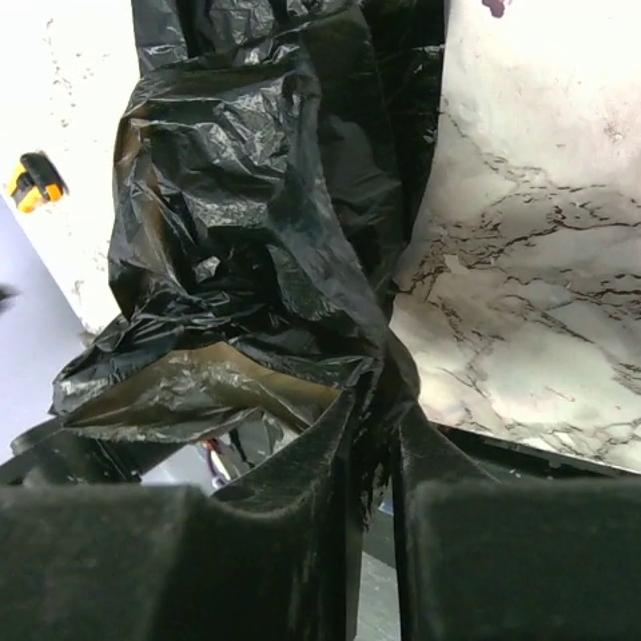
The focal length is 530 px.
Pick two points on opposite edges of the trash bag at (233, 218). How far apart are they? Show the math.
Actual size ≈ 8.6 cm
Endpoints: (114, 193), (399, 253)
Size in the image = √((399 − 114)² + (253 − 193)²) = 291 px
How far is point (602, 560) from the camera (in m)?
0.031
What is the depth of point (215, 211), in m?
0.136
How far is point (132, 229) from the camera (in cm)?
15.1
